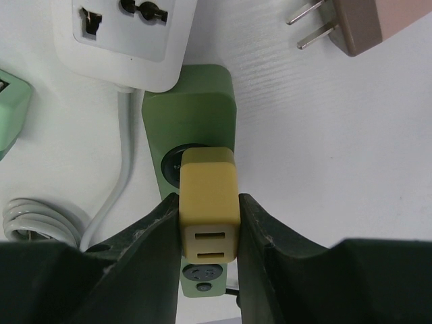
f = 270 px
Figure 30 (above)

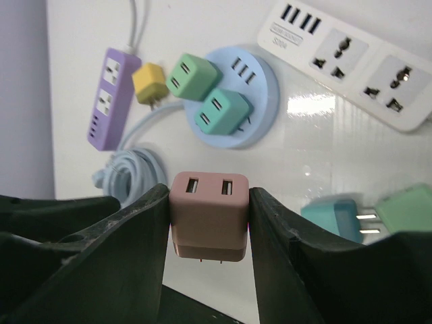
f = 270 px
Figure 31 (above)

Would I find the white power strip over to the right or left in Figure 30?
left
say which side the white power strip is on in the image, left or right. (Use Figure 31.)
right
